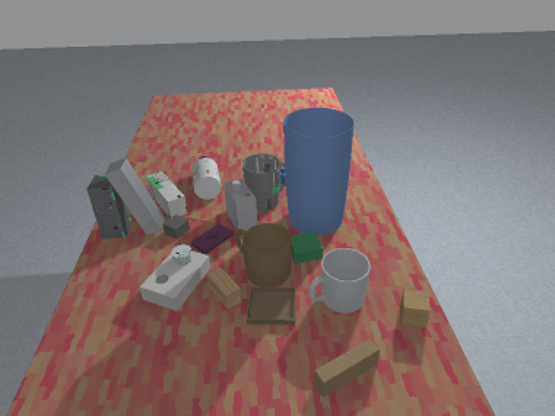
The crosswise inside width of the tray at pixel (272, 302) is 6.7 centimeters.
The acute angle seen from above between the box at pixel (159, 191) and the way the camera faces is 34°.
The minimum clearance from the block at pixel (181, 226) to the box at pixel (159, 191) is 2.3 centimeters.
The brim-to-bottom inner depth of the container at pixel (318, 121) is 22.8 centimeters.
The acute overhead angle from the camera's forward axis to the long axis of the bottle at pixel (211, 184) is 11°.
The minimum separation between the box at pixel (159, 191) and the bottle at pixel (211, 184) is 3.7 centimeters.
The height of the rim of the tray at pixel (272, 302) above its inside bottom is 1.0 centimeters.
